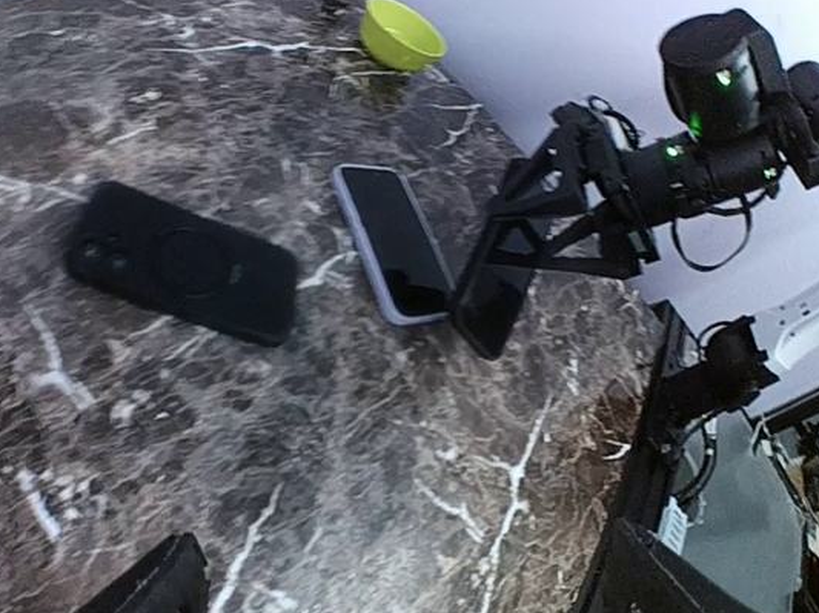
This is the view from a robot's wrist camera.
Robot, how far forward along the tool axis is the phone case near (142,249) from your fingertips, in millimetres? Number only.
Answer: 216
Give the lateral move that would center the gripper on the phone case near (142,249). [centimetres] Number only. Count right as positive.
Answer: -15.8
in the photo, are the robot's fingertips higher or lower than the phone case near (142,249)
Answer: lower
